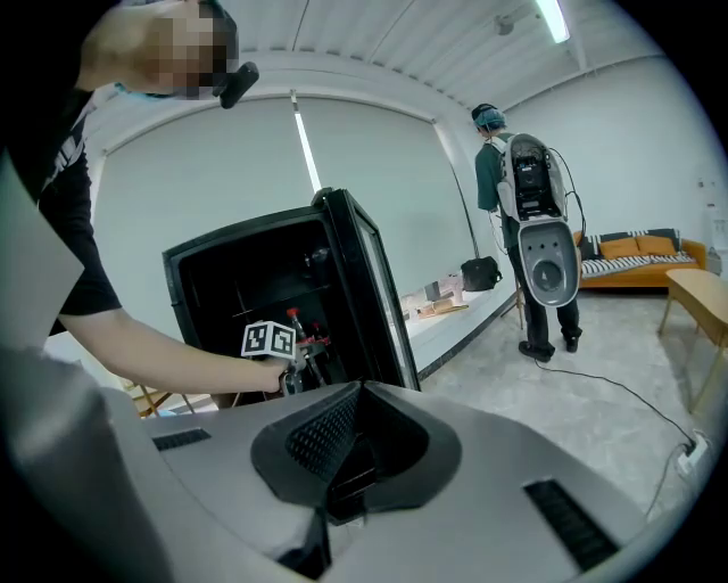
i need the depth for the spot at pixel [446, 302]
4.4 feet
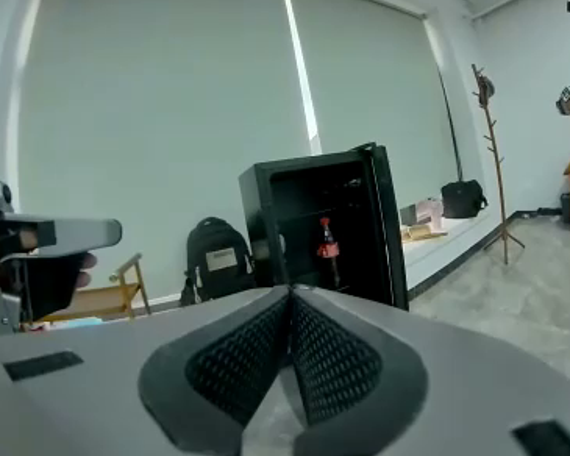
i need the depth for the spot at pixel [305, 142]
4.6 feet
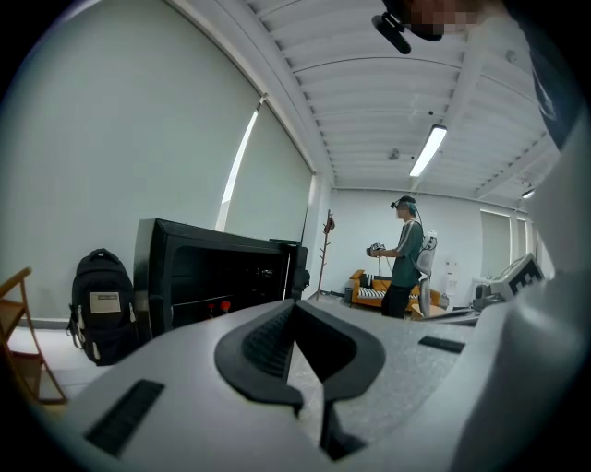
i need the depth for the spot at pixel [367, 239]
9.9 feet
